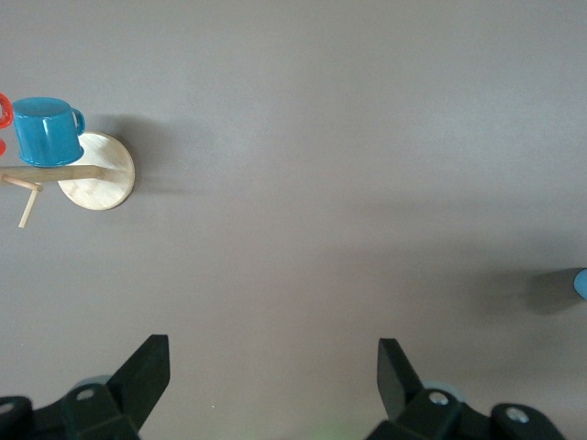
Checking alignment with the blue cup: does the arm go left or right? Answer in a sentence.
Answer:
That's left.
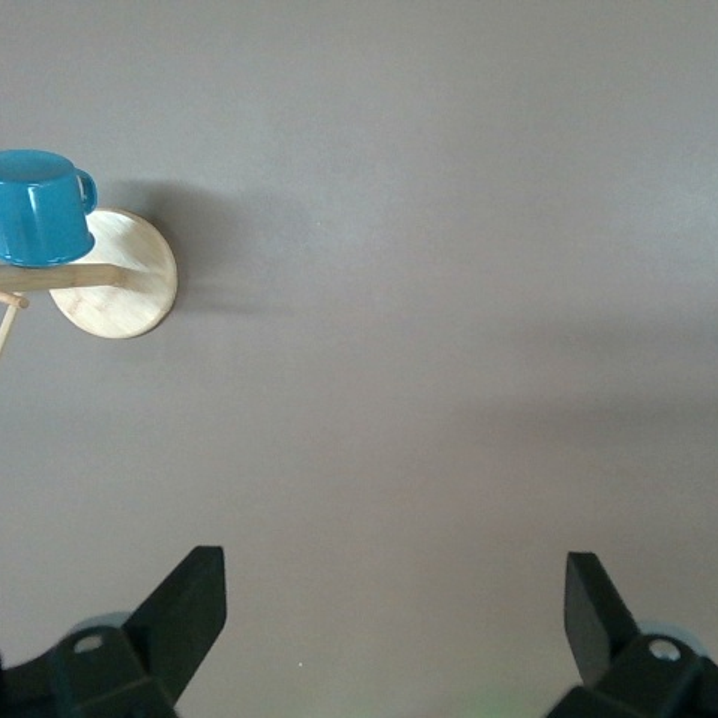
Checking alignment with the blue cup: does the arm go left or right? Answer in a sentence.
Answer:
That's left.
